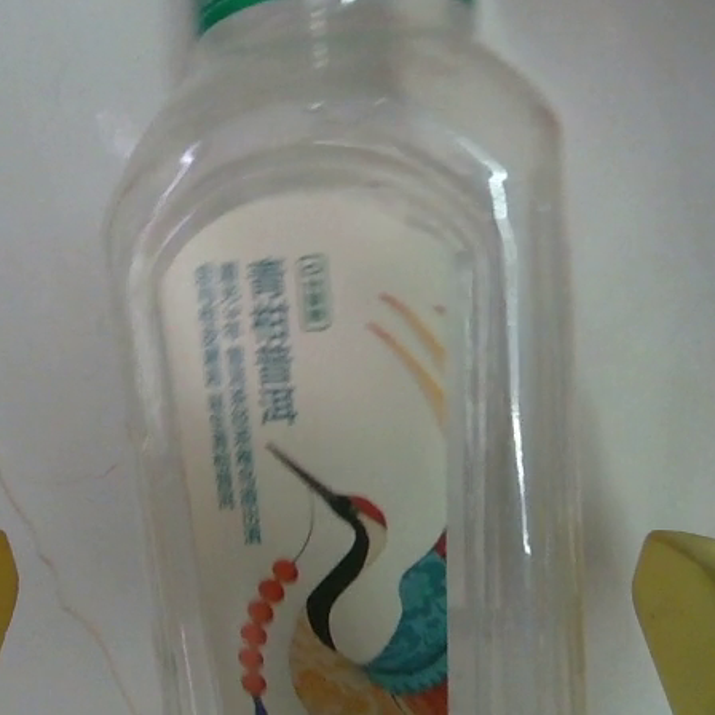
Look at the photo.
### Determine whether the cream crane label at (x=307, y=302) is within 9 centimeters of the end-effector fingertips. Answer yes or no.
yes

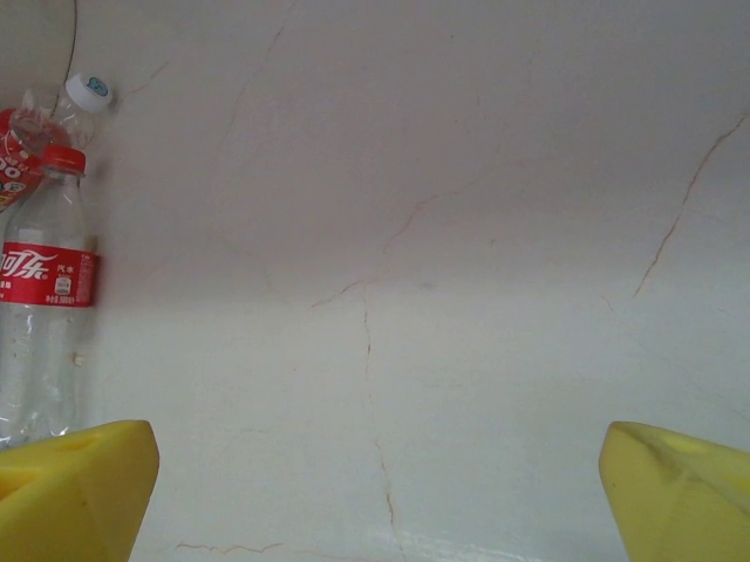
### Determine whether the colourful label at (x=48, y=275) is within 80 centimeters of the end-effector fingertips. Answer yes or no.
yes

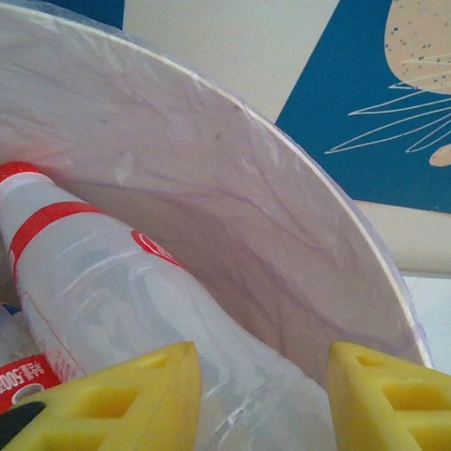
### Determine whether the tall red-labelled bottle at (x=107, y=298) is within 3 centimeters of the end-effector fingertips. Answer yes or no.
no

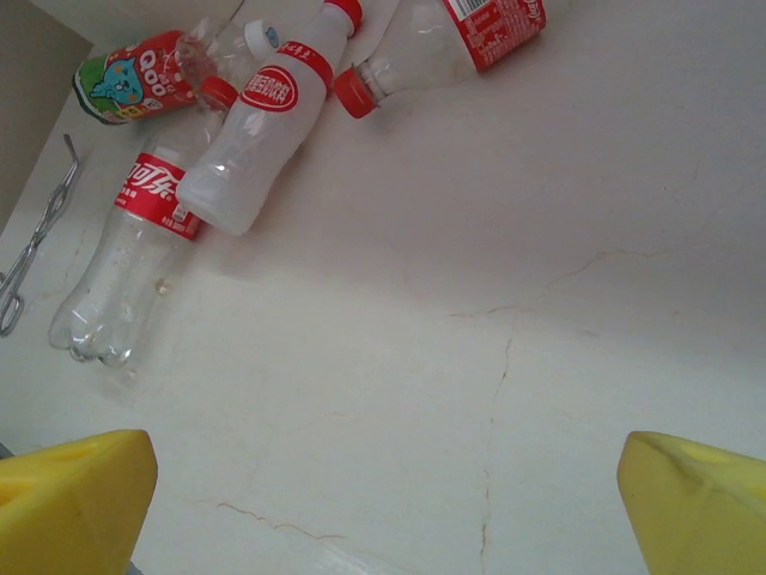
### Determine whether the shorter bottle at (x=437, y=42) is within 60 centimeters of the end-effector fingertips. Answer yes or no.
yes

